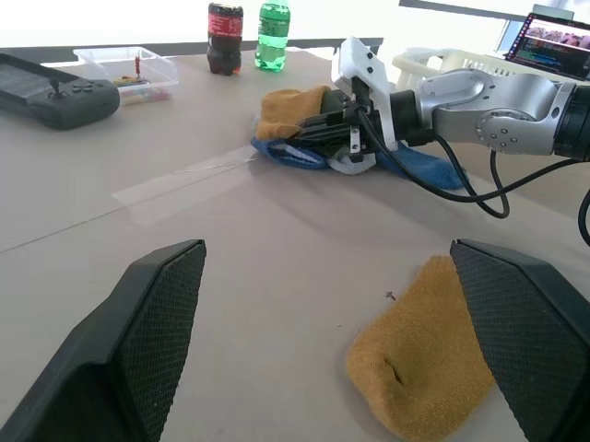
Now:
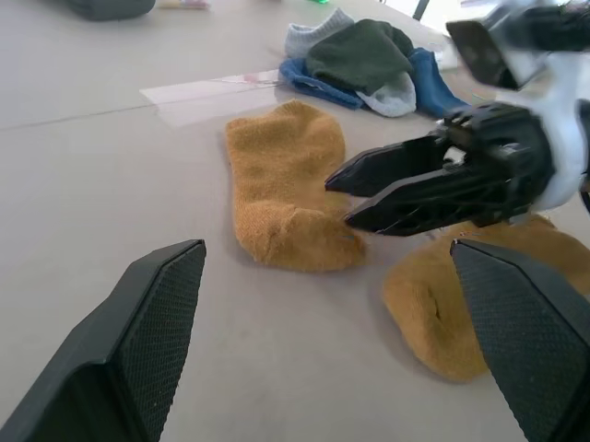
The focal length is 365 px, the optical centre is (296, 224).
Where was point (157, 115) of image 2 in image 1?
[130, 217]
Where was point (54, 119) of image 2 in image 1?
[35, 238]
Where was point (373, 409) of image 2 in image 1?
out of view
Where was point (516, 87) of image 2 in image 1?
moved
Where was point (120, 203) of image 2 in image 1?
hidden
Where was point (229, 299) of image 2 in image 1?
[206, 397]
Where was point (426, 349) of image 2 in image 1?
[388, 419]
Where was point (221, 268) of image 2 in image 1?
[197, 366]
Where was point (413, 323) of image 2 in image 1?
[374, 395]
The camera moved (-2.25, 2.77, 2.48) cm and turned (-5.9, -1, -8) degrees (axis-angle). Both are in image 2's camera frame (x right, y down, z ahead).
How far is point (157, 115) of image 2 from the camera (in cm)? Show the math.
Same point in image 1: (130, 217)
Lens distortion: small
Without the rotation = (130, 217) rotated by (5.9, 1, 8) degrees = (141, 157)
Shift in y = 157 - 115 = 42 px
Pixels from centre = 157 - 224 = -67 px
Depth = (focal length * move down - pixels from centre * move ahead) / shift = (365 * 2.77 - (-67) * 2.48) / 42 = (1011.05 - (-166.16)) / 42 = 1177.21 / 42 = 28.0 cm
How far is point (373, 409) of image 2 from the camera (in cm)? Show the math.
Same point in image 1: out of view, so can't triangulate
Depth by eye ~ 15.0 cm
